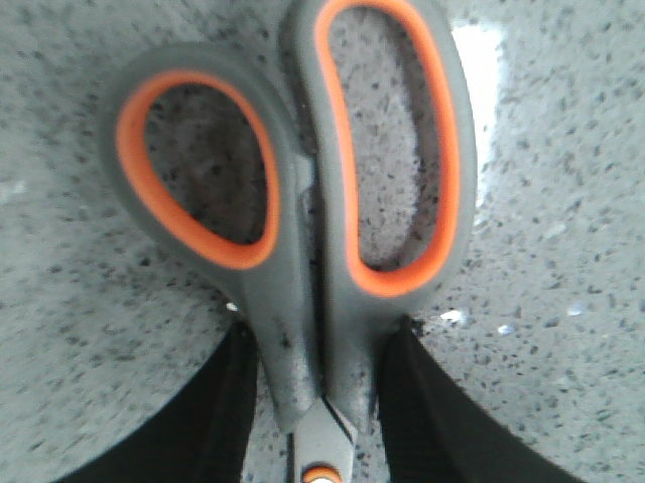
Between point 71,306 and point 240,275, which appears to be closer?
point 240,275

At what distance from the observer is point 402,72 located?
0.114 metres

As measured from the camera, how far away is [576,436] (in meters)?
0.134

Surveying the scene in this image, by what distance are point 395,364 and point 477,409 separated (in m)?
0.020

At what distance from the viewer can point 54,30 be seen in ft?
0.376

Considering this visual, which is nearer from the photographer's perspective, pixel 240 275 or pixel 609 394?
pixel 240 275

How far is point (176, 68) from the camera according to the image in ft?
0.339

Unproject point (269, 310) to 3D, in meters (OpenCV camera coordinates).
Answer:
(-0.011, 0.019, 0.106)

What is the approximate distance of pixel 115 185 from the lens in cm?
11.2

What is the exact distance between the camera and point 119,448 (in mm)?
66

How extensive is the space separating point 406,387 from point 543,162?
64 mm

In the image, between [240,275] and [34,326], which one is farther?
[34,326]

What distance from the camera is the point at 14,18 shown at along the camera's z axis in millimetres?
114

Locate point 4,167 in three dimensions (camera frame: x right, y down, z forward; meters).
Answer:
(-0.078, -0.013, 0.123)

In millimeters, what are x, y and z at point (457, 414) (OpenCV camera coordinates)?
(21, 30, 79)

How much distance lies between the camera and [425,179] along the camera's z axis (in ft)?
0.394

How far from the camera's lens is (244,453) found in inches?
3.50

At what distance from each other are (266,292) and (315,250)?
1.7 centimetres

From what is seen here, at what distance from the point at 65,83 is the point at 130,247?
4.2 centimetres

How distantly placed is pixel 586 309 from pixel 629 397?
2.8cm
